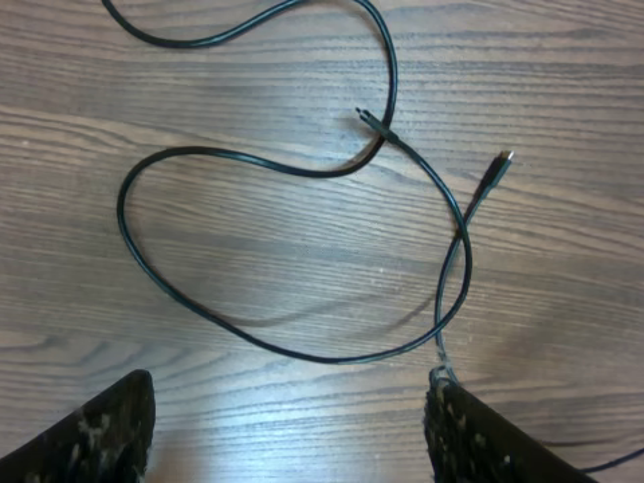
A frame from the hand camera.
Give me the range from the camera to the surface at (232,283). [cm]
Approximately 32.9 centimeters.
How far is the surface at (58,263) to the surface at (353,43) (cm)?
Estimated: 26.7 centimeters.
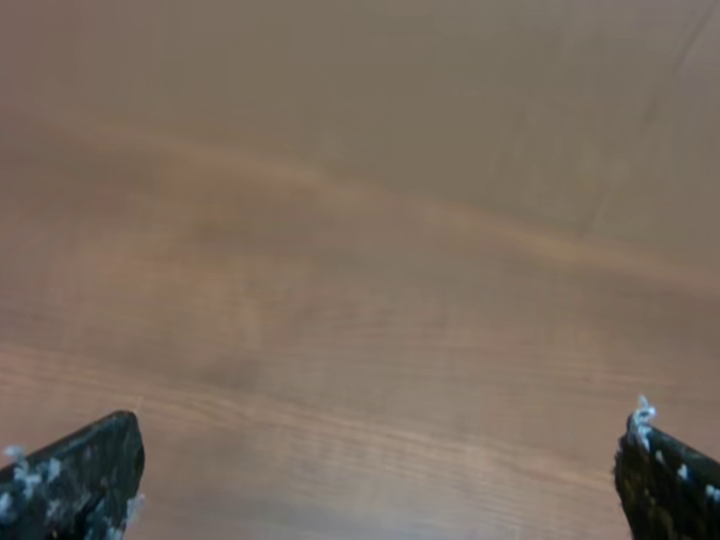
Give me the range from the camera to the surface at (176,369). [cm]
Approximately 35.2 centimeters.
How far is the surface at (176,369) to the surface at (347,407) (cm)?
Estimated: 12.5 centimeters.
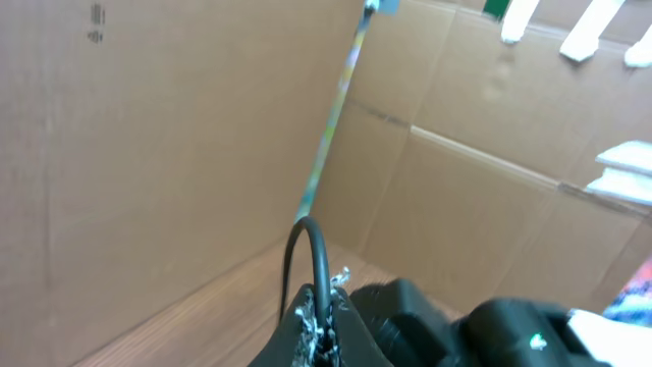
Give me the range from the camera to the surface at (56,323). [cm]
Approximately 48.6 centimeters.
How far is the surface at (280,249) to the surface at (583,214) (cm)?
Estimated: 78.4 centimeters.
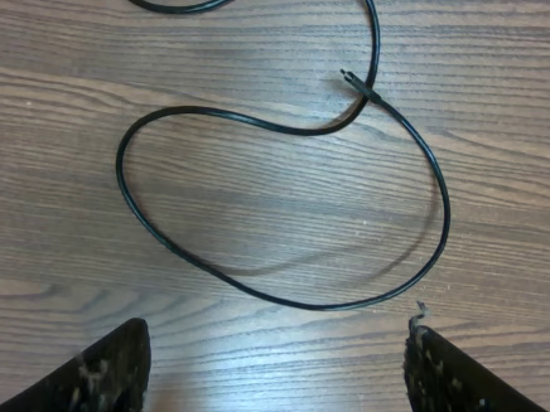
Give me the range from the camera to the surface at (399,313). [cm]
Approximately 35.9 centimeters.
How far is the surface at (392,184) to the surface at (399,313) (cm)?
Estimated: 11.5 centimeters.
